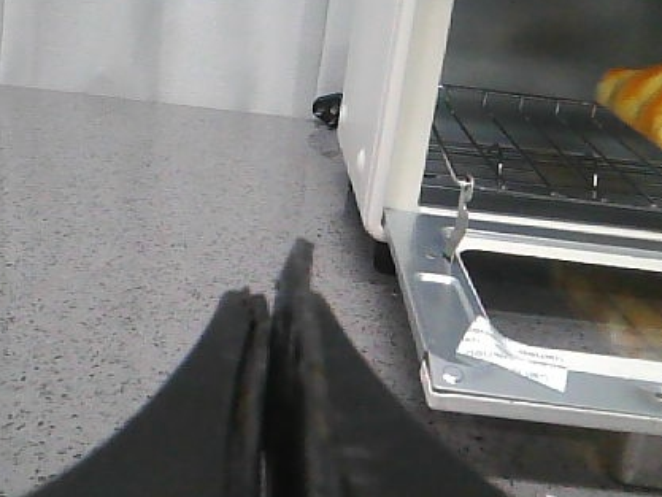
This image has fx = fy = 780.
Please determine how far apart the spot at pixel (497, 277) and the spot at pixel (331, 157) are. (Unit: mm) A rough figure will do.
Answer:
245 mm
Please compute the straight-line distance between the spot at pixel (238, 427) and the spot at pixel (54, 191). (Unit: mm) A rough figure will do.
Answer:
447 mm
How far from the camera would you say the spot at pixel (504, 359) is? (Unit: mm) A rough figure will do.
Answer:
294 mm
